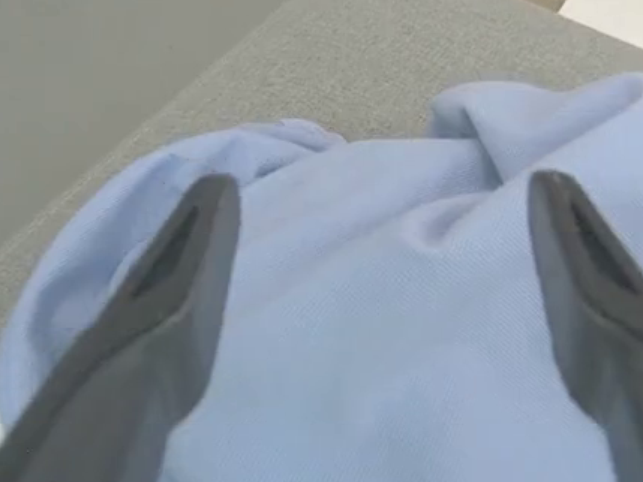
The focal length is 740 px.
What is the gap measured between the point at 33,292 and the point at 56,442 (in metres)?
0.159

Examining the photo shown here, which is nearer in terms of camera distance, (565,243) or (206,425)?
(565,243)

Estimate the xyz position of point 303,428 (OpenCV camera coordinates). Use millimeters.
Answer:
(-4, 44, 182)

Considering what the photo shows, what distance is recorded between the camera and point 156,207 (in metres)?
0.237

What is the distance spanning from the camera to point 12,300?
277 mm

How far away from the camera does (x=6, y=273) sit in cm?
28.5

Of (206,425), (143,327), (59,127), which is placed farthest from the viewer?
(59,127)

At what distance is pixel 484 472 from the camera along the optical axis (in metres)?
0.192

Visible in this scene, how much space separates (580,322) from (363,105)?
27.3cm

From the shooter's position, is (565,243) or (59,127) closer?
(565,243)

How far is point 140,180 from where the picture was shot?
23.4 cm

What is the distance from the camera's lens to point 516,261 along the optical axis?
186 millimetres

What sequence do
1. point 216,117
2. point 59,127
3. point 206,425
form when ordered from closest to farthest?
point 206,425 → point 216,117 → point 59,127

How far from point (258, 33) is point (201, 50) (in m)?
0.531

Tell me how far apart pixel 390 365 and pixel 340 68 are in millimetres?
217

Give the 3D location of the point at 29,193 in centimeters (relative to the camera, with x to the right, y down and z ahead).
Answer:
(-29.7, -5.0, 75.7)

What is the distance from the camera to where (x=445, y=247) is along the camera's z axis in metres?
0.177

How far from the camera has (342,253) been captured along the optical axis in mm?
180

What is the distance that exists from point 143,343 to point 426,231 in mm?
105

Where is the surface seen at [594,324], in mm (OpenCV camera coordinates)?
(30, 9, 81)

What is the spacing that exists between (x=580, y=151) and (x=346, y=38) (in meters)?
0.226

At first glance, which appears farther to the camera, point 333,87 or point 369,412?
point 333,87

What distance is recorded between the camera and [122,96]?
84.1 cm
